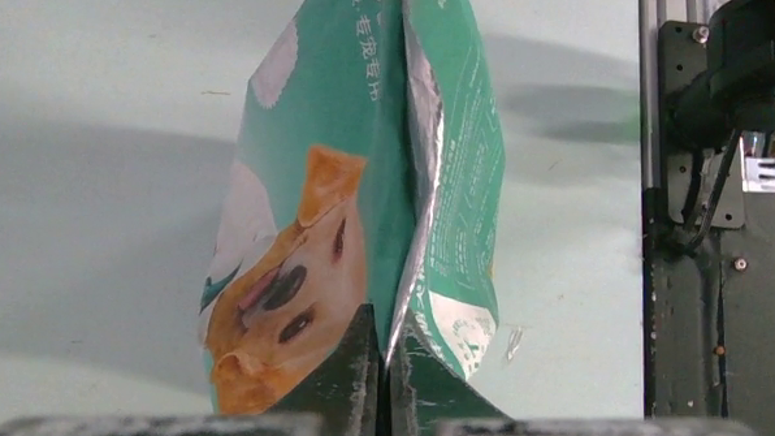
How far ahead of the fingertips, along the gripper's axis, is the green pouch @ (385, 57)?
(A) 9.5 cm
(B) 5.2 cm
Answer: B
